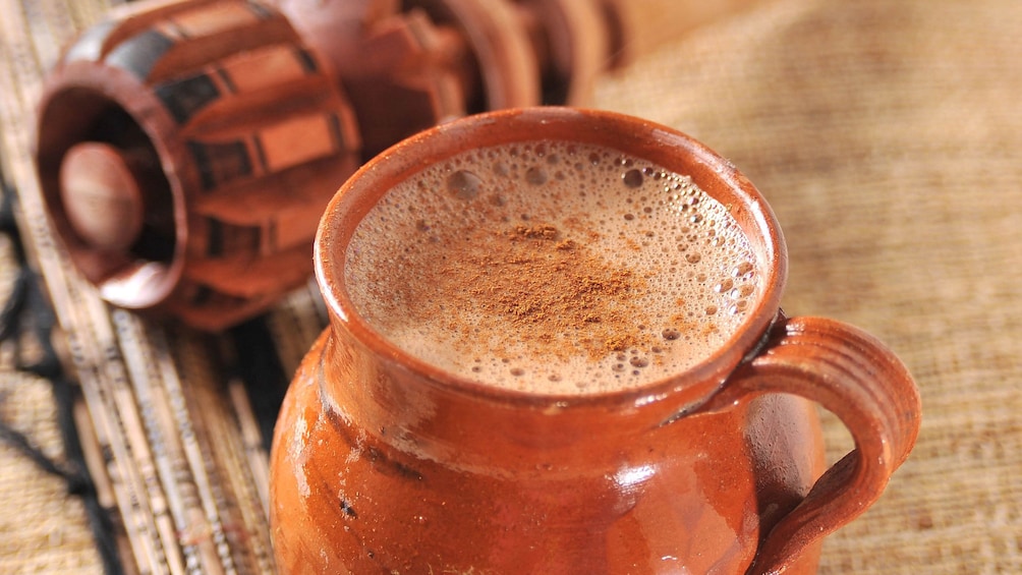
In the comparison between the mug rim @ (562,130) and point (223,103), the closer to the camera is the mug rim @ (562,130).
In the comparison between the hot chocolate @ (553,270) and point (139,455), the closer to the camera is the hot chocolate @ (553,270).
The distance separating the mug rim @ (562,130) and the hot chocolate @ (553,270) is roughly 3.0 centimeters.
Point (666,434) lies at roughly 24.6 centimeters from the camera.
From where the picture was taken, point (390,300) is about 26.5 centimeters away.
